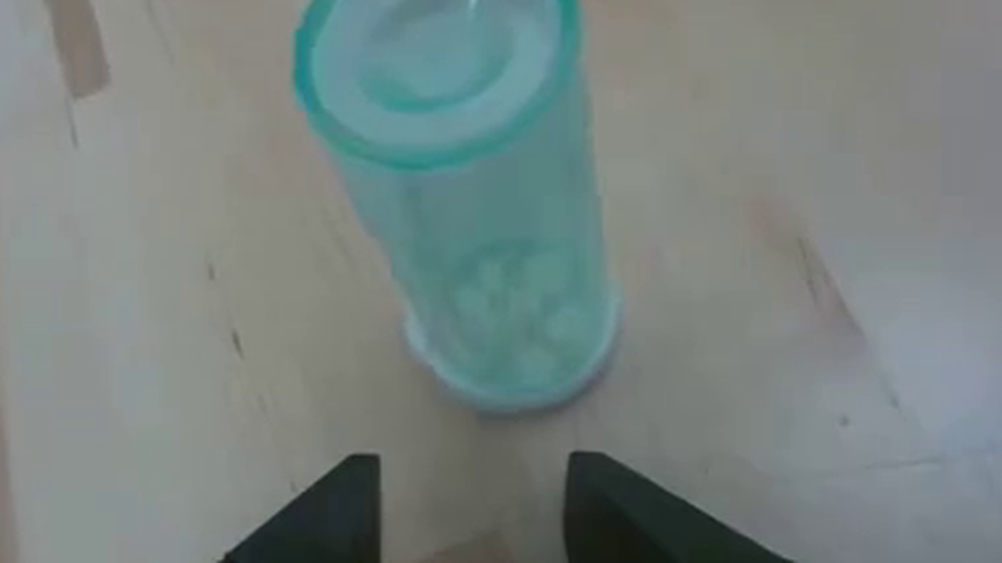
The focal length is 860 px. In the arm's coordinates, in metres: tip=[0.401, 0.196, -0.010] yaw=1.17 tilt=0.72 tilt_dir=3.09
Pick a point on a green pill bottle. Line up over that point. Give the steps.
Green pill bottle: at (458, 162)
Where the gripper would land: (486, 490)
Error right in the image ≈ 0.010 m (measured parallel to the ground, though from here the point appears left of the landing spot)
Error up in the image ≈ 0.015 m
Image right, in the arm's axes = (cos(yaw), sin(yaw)) = (cos(1.17), sin(1.17)) = (0.390, 0.921)
Image up, in the arm's axes = (-sin(yaw), cos(yaw)) = (-0.921, 0.390)
Move = error right × image right + error up × image up = 0.010 × (0.390, 0.921) + 0.015 × (-0.921, 0.390) = (-0.010, 0.015) m
New position = tip + move = (0.401, 0.196) + (-0.010, 0.015) = (0.391, 0.211) m
Distance to move = √((-0.010)² + 0.015²) = 0.018 m
Lined up to begin with (within 0.02 m)? 0.018 < 0.02, so yes
